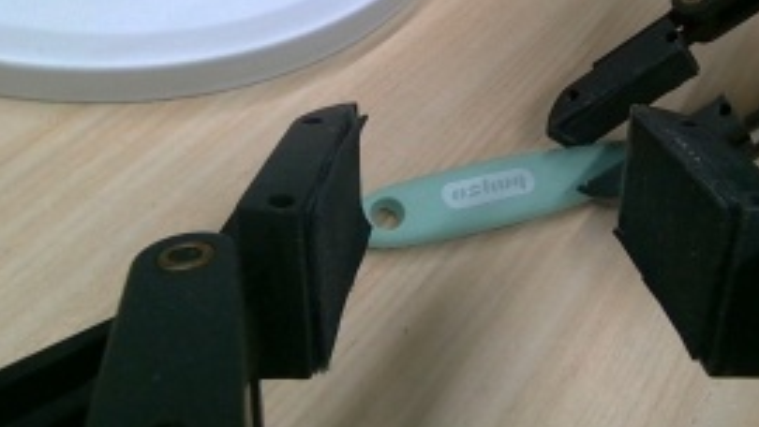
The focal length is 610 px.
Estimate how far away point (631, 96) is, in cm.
15.3
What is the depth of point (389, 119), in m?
0.164
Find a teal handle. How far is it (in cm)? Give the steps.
Location: (498, 192)
Edges: (488, 161), (504, 226)
Size in pixels = sqrt((504 - 488)^2 + (226 - 161)^2) = 67 px
True size ≈ 1.6 cm
Depth = focal length * true size / size in pixels = 610 * 1.6 / 67 = 14.6 cm
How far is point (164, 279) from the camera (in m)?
0.068
